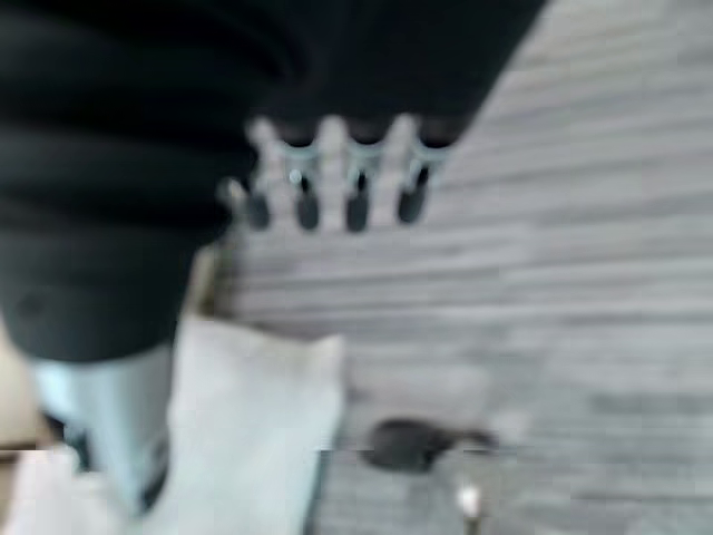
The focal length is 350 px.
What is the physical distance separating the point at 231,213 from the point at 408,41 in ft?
0.166

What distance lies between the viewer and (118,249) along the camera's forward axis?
70 mm

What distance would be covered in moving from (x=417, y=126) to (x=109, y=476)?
0.649 ft

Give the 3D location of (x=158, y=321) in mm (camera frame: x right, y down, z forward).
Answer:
(-47, 10, 92)

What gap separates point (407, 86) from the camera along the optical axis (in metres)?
0.073

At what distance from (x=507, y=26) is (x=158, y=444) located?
18.6 centimetres

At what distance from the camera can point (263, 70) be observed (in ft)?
0.201

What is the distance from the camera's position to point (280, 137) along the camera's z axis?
0.098 metres

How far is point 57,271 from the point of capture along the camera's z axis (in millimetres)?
71

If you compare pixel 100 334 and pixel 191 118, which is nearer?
pixel 191 118

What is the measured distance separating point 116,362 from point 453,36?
10.8cm

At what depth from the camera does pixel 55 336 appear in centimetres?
10.7

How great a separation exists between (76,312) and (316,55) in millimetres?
76

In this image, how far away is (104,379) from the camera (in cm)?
13.0

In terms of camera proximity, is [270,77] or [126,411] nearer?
[270,77]

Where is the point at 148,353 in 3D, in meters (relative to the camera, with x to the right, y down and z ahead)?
(-0.059, 0.021, 0.109)

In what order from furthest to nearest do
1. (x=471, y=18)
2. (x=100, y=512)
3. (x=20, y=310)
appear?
1. (x=100, y=512)
2. (x=20, y=310)
3. (x=471, y=18)

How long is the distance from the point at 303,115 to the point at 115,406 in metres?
0.112

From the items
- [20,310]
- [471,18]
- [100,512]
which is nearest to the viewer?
[471,18]

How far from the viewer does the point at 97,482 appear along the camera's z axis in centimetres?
18.8

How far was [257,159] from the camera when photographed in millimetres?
78

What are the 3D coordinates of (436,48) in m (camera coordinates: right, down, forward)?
(0.018, -0.043, 0.064)

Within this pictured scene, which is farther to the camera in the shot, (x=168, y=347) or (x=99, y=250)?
(x=168, y=347)
